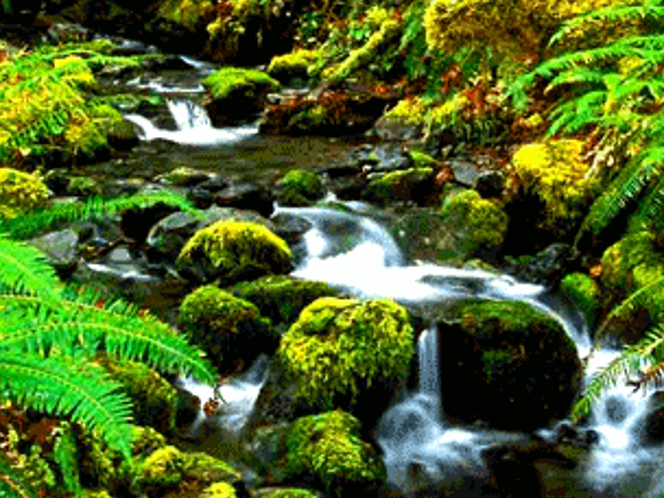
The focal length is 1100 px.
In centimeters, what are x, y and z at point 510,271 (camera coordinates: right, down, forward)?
(93, 12, 564)

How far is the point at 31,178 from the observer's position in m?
6.12

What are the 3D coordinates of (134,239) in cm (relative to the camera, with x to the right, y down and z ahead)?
(-105, -6, 608)

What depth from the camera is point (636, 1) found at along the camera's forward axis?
5616mm

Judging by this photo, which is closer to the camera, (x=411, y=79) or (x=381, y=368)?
(x=381, y=368)

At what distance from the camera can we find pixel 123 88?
357 inches

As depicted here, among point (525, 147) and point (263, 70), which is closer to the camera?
point (525, 147)

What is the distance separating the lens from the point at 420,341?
4.95m

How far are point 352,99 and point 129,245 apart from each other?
8.88ft

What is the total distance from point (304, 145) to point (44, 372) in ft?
17.9

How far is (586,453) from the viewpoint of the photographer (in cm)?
451

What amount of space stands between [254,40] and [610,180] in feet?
16.6

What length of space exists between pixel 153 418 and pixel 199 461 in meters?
0.45

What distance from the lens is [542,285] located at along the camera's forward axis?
215 inches

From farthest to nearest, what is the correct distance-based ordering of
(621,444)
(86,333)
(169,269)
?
(169,269) → (621,444) → (86,333)

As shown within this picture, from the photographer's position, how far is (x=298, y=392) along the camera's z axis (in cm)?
461

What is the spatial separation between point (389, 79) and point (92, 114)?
7.32 feet

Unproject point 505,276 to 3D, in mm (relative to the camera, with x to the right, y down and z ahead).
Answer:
(898, 140, 5597)

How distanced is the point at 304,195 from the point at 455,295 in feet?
4.92

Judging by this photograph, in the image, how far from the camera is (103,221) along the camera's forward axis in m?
6.32

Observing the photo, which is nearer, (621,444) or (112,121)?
(621,444)

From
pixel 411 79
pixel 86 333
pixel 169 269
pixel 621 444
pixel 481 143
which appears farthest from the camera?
pixel 411 79

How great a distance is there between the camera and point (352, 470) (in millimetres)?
4322
